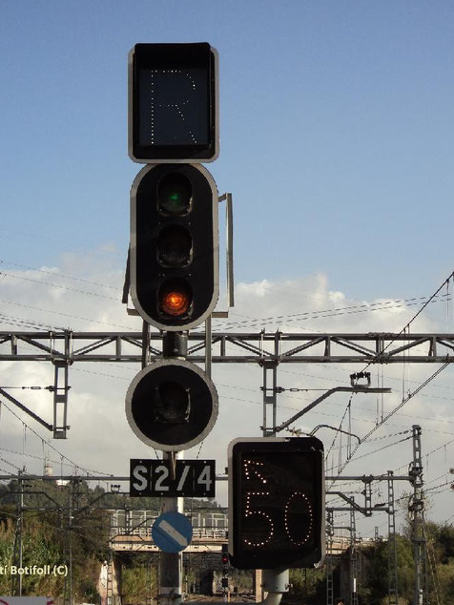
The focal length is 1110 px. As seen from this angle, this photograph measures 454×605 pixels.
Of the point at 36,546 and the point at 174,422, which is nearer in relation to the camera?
the point at 174,422

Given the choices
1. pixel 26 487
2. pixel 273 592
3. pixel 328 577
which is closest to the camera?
pixel 273 592

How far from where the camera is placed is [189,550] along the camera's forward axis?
2984 inches

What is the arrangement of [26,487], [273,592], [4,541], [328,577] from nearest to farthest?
[273,592]
[26,487]
[4,541]
[328,577]

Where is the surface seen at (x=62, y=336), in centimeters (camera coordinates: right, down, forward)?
(-421, 87, 2845)

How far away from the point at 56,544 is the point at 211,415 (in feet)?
217

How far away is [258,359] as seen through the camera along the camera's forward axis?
1123 inches

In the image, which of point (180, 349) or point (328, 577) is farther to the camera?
point (328, 577)

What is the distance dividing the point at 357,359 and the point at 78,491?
2353 cm

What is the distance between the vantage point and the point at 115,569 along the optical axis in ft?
259

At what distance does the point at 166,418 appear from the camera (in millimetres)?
5281

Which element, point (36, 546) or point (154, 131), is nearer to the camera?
point (154, 131)

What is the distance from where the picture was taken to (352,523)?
5517 cm

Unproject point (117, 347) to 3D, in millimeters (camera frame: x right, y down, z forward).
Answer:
(-2755, 1143, 28039)

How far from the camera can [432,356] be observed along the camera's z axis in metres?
28.0

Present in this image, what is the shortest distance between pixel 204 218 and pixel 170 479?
133cm

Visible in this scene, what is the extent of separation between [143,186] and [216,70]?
0.67 metres

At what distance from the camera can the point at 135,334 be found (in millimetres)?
28075

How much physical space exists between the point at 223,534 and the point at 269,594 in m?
61.2

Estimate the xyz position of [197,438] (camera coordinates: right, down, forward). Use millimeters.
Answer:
(-137, 640, 5235)

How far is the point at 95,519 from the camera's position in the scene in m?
72.3

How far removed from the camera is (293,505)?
491cm

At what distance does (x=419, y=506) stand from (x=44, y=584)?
96.7 feet
